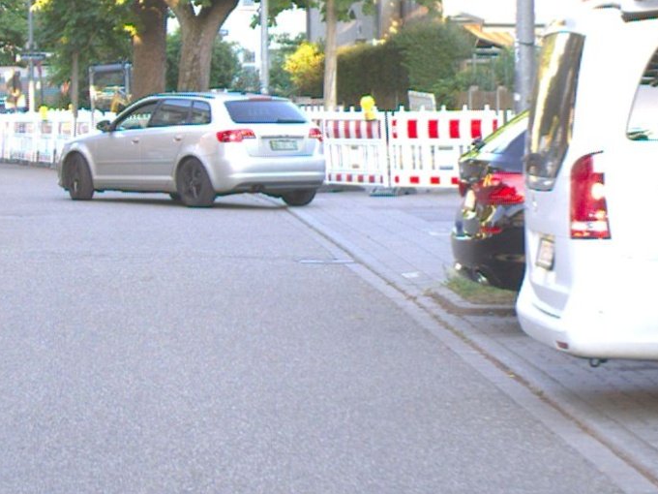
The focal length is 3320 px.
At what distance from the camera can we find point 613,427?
14814 millimetres

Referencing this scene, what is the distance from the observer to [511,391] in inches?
658

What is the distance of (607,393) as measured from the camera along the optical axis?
53.4ft

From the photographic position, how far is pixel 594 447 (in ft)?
46.5

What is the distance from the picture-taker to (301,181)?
131ft
